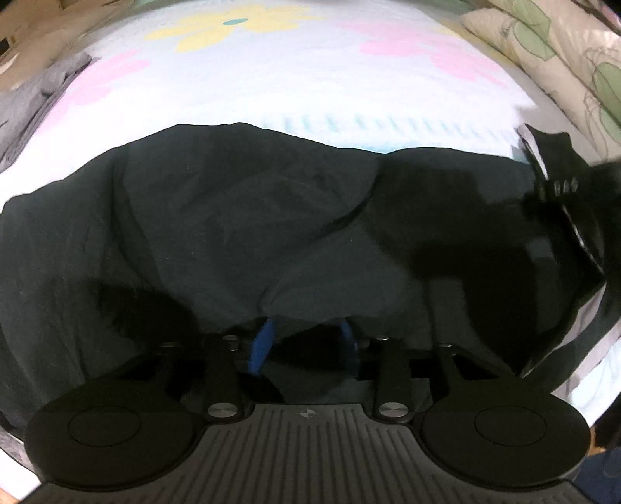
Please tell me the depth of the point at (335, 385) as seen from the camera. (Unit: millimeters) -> 133 mm.
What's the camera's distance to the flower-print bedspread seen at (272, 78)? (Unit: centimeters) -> 28.0 cm.
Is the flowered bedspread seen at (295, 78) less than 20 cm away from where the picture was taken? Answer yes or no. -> No.
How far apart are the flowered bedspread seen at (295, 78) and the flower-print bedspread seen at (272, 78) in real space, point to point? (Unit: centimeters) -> 2.6 cm.
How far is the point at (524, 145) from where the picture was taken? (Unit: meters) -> 0.266 m.
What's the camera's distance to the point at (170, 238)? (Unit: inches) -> 6.1 in.
